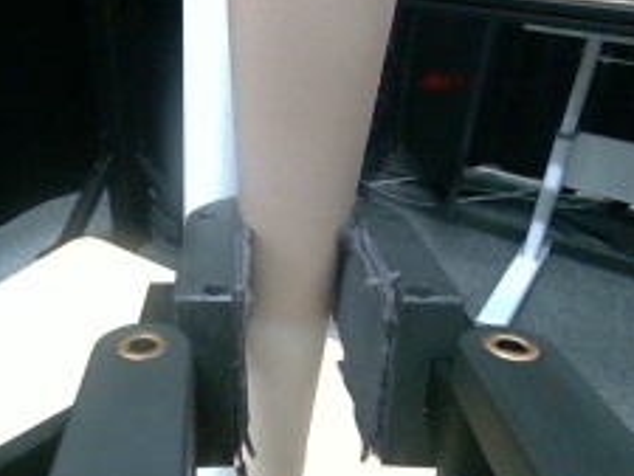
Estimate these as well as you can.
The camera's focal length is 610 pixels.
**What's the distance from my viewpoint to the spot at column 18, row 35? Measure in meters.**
1.34m

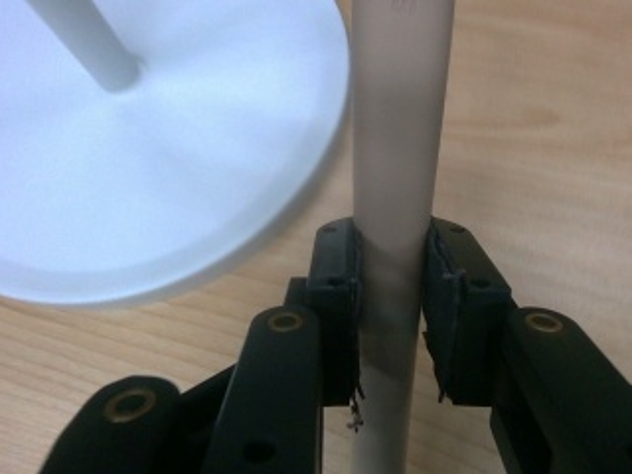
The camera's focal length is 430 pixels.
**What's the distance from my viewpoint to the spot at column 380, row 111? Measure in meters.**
0.07m

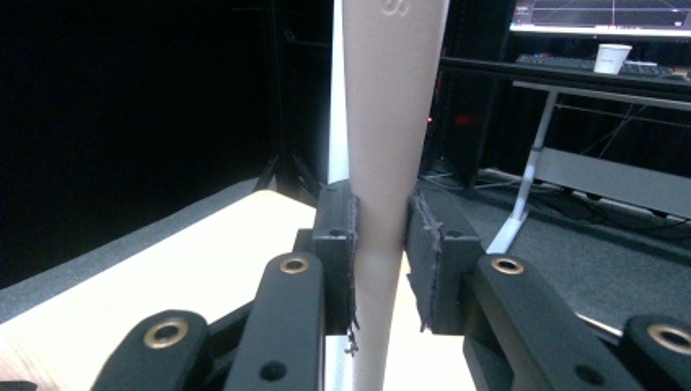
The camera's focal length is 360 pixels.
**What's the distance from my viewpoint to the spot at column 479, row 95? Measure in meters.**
1.69m

